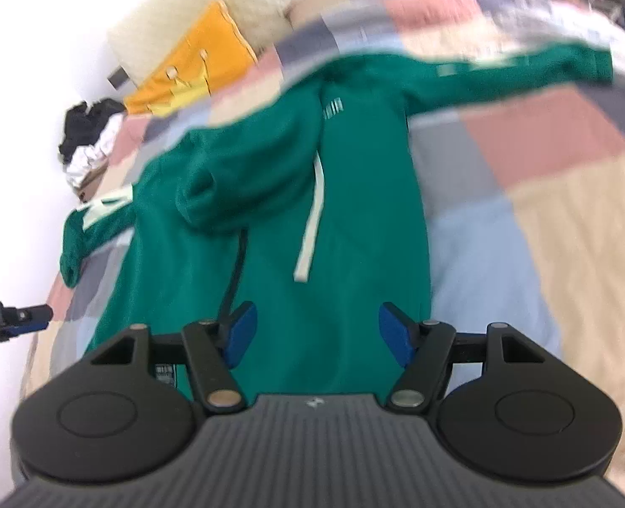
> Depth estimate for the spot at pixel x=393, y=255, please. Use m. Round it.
About 0.29 meters.
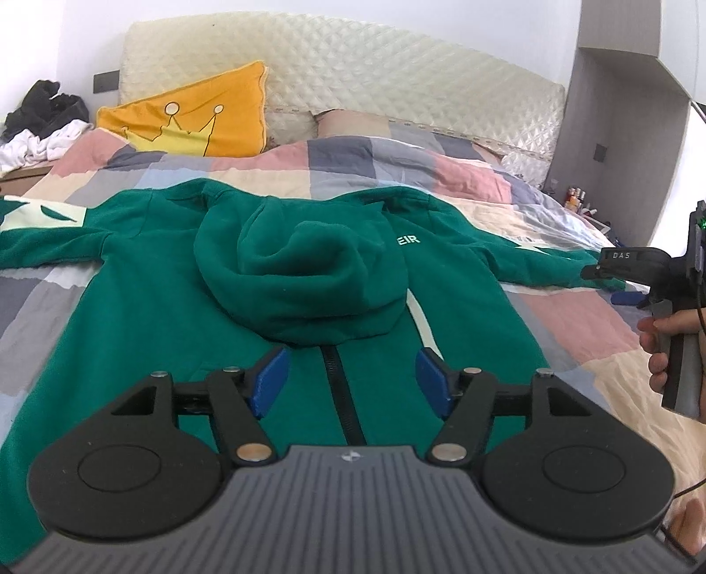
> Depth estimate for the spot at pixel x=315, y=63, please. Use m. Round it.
About 0.96 meters.
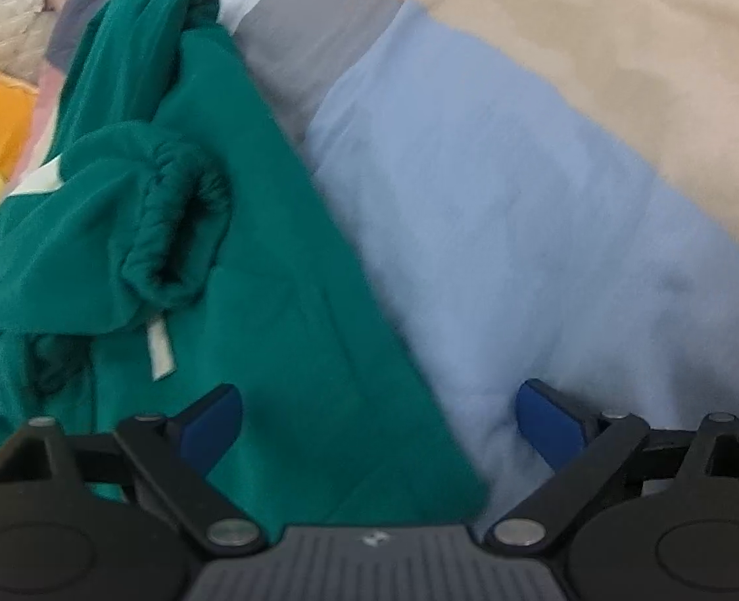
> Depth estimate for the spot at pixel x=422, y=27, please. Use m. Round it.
About 0.22 meters.
